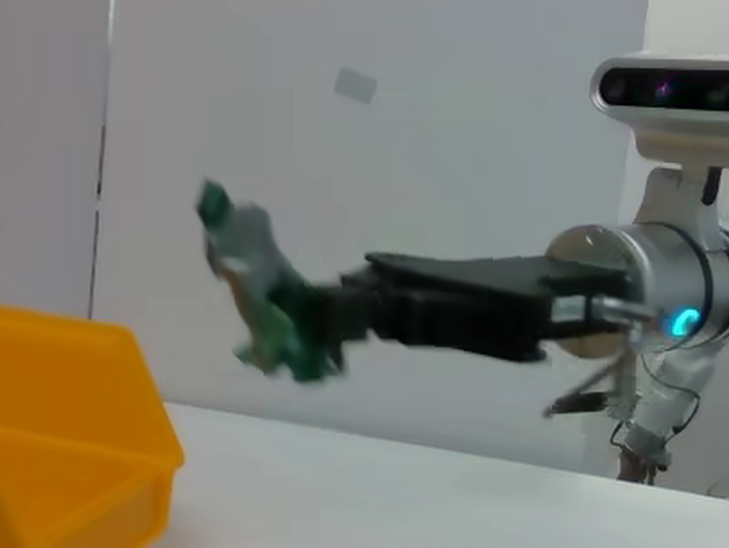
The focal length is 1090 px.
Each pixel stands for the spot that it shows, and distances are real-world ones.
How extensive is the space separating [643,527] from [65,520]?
39.4cm

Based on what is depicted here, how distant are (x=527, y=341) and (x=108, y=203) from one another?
0.523 meters

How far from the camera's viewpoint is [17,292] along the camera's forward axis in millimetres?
796

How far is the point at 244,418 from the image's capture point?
843 mm

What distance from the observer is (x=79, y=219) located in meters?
0.844

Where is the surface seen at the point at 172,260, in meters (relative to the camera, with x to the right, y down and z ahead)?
(-0.150, -0.011, 0.856)

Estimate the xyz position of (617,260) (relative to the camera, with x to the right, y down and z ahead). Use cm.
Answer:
(10.5, -0.6, 45.4)

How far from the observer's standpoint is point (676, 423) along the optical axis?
201.6 cm

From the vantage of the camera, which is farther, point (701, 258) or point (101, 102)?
point (101, 102)

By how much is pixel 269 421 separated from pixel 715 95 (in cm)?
49.0

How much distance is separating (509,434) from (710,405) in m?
1.576

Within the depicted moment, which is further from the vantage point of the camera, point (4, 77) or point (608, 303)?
point (4, 77)

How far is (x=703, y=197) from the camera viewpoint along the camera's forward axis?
1.545 ft

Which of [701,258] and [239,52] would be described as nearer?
[701,258]

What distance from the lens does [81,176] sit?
83.8cm

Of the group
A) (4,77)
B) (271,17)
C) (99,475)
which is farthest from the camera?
(271,17)

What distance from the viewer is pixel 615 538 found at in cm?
66.7

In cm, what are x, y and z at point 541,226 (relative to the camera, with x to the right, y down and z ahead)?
(13.1, -3.5, 80.6)

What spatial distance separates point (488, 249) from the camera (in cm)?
81.4

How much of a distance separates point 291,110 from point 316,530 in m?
0.341

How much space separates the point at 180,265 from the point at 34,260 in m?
0.111

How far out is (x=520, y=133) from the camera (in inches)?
31.53

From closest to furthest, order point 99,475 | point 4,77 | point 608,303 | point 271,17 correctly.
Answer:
point 608,303
point 99,475
point 4,77
point 271,17
